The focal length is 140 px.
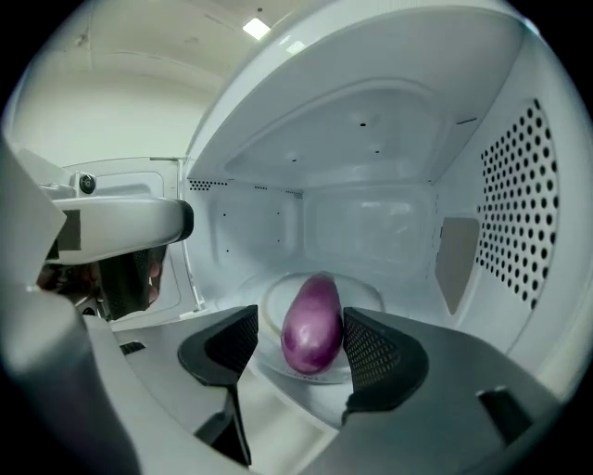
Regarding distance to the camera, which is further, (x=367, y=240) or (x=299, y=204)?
(x=299, y=204)

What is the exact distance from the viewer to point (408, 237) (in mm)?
235

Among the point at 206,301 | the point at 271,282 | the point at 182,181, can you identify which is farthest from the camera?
the point at 271,282

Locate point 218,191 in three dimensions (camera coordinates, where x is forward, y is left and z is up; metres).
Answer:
(0.205, 0.129, 0.076)

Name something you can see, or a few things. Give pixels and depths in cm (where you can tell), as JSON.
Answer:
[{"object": "eggplant", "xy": [312, 324], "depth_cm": 7.7}, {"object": "glass plate", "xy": [367, 298]}]

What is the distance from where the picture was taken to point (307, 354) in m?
0.07

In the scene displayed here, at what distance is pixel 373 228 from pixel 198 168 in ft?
1.06

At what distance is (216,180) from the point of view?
199 mm

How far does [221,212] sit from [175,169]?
0.324ft

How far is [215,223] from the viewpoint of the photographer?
21.1 cm

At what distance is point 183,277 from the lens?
0.568 feet

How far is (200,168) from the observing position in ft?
0.48

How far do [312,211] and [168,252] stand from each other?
31.9 cm

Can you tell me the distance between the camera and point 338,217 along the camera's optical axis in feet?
1.06

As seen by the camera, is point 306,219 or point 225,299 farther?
point 306,219

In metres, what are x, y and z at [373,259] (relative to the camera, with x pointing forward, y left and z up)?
(0.284, -0.168, -0.046)

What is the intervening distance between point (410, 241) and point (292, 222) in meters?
0.27

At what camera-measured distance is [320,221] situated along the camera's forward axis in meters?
0.36
